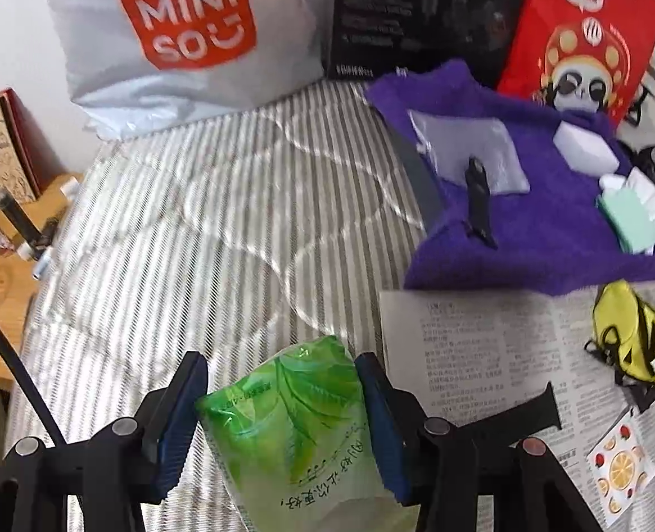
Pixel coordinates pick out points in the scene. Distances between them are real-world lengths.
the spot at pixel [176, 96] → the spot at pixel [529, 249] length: 0.310m
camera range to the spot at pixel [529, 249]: 0.230m
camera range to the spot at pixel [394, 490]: 0.071m
